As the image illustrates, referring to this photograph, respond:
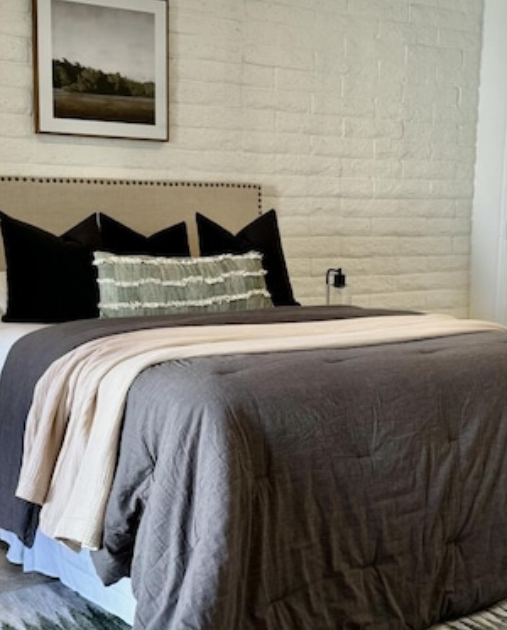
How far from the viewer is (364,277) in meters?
4.95

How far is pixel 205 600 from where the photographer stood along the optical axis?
195 centimetres

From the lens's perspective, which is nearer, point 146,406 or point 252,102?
point 146,406

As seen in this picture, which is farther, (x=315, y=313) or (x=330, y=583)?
(x=315, y=313)

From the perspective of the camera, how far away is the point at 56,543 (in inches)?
109

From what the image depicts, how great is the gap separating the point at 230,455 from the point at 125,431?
336mm

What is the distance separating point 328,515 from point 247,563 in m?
0.26

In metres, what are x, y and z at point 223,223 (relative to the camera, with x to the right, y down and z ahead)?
(-0.13, -0.42, 4.37)

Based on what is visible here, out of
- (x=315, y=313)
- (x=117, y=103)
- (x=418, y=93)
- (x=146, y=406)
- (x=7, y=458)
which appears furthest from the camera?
(x=418, y=93)

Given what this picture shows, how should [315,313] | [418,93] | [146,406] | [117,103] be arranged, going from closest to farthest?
1. [146,406]
2. [315,313]
3. [117,103]
4. [418,93]

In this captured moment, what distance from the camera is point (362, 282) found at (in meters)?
4.94

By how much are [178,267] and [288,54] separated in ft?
5.26

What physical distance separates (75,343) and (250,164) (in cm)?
198

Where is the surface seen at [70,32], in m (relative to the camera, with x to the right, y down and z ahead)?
(-0.75, -1.16, 3.92)

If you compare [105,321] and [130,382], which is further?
[105,321]

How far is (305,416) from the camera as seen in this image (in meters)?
2.27

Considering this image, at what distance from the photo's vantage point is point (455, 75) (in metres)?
5.10

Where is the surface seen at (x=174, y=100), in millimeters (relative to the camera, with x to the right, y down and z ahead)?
(-348, -958, 4253)

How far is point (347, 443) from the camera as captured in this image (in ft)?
7.63

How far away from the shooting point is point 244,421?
2.16 metres

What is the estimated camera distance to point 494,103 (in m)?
5.12

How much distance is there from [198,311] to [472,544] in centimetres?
130

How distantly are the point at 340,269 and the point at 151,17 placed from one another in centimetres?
154
